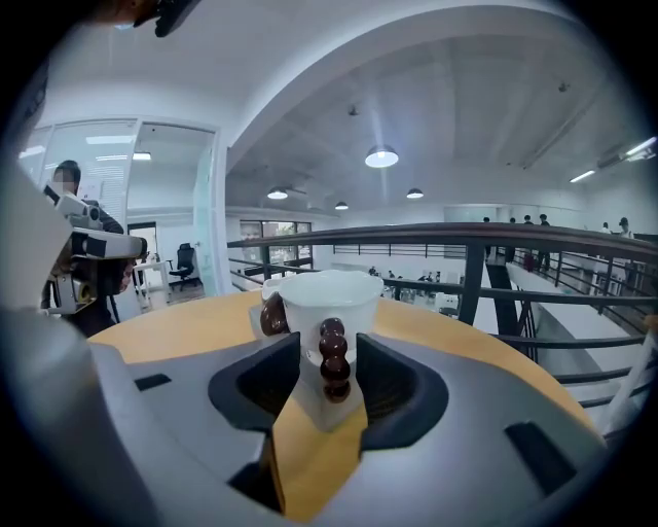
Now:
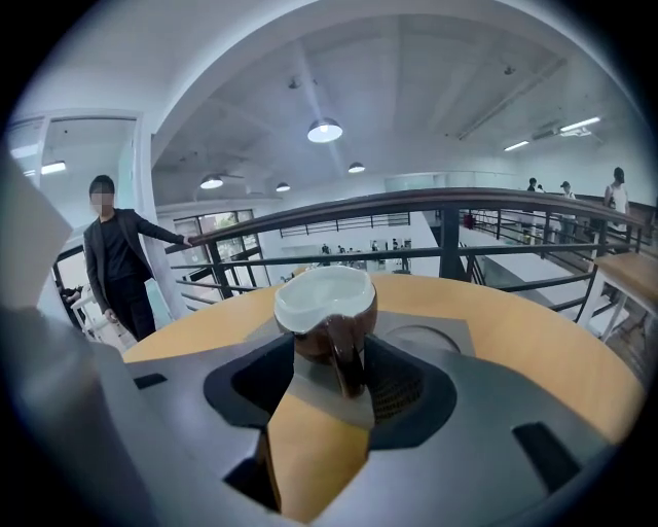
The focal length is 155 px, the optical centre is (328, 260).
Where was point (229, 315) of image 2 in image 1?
[255, 300]
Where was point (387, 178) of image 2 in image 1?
[446, 207]
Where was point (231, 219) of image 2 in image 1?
[291, 229]
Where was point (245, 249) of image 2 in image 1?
[298, 258]
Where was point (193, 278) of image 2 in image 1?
[247, 273]
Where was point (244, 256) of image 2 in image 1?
[296, 264]
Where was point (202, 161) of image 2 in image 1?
[270, 174]
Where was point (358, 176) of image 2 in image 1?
[416, 202]
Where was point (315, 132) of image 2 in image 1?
[372, 157]
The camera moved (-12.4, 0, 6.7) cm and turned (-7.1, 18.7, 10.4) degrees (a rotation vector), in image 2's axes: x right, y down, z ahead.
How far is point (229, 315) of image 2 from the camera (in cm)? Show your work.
In image 1: (255, 300)
Lens distortion: too large to triangulate
Depth by eye ≈ 34.0 cm
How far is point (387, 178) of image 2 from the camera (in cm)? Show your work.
In image 1: (446, 207)
Lens distortion: too large to triangulate
Depth by eye ≈ 504.2 cm
